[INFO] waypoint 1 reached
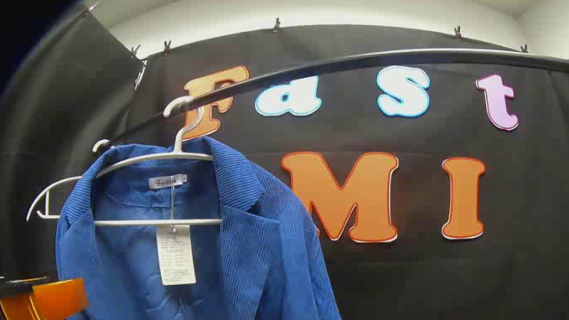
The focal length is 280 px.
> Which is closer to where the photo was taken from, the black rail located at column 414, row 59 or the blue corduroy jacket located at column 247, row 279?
black rail
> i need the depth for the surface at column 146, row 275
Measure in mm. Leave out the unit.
339
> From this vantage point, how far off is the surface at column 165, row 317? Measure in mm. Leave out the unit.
326
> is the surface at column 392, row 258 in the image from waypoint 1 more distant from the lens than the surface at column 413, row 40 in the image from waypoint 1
No.
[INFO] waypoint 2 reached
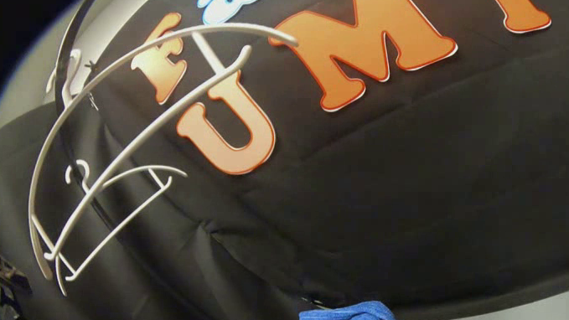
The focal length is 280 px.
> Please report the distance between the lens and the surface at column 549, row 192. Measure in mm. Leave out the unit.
510
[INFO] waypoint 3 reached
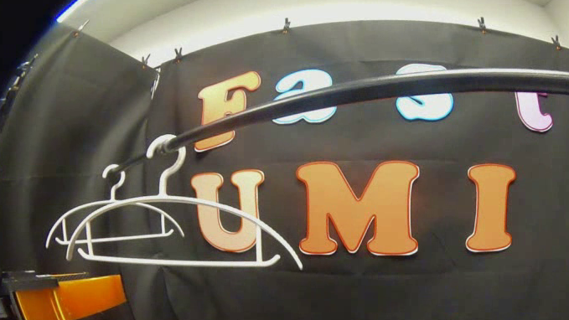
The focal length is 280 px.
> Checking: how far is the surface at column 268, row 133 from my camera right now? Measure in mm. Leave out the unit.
952
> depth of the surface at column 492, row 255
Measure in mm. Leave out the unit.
598
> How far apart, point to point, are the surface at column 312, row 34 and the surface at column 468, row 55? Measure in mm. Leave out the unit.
619
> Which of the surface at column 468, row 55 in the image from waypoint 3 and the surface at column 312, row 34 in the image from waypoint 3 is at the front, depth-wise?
surface at column 468, row 55 in the image from waypoint 3
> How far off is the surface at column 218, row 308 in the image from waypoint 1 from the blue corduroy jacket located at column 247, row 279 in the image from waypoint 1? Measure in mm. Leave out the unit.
105
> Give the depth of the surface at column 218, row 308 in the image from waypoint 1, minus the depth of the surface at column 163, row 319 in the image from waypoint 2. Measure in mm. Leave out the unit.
-491
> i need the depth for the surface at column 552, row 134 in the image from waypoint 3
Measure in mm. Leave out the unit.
578
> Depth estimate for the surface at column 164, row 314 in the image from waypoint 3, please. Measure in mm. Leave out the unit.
892
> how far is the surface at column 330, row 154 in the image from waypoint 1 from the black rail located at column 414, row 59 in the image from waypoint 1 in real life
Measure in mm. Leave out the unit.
697
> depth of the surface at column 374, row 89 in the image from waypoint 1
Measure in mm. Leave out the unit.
952
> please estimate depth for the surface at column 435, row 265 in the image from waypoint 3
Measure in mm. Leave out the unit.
671
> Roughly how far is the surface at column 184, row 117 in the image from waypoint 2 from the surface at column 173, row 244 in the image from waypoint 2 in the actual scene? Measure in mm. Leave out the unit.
490
